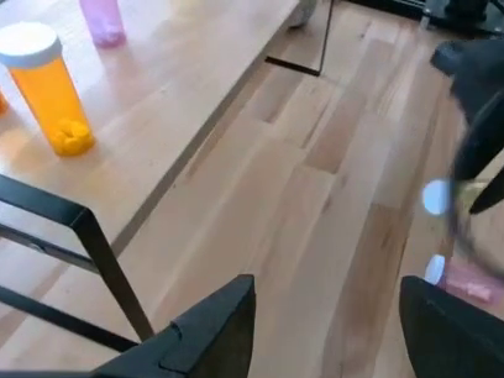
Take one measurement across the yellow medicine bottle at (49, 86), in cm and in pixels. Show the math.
Real size ≈ 2.3 cm
Edges: (25, 99), (70, 76)
Size in pixels = √((70 - 25)² + (99 - 76)²) = 51 px
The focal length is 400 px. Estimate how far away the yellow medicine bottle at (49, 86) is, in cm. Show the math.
Distance from the camera = focal length × real size / size in pixels = 400 × 2.3 / 51 = 18.0 cm
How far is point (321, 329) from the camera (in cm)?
32.6
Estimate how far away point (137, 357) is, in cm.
6.2
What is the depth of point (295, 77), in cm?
52.0
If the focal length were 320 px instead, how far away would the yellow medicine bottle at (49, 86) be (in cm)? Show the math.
Distance from the camera = focal length × real size / size in pixels = 320 × 2.3 / 51 = 14.4 cm
